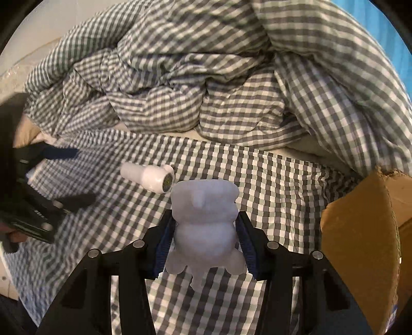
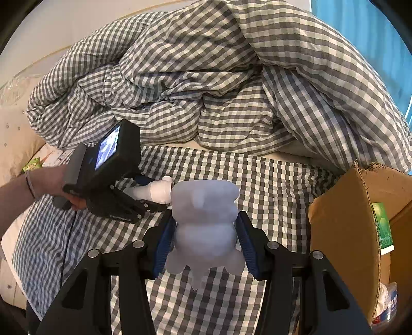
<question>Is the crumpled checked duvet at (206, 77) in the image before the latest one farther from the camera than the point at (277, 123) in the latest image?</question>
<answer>No.</answer>
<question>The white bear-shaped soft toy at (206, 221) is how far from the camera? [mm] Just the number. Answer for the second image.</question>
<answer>97</answer>
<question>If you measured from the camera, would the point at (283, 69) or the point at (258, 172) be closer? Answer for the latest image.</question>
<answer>point at (283, 69)</answer>
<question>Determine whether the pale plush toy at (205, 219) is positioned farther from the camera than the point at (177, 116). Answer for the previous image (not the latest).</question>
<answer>No.</answer>
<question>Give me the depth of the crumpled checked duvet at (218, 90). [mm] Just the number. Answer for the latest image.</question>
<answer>271</answer>
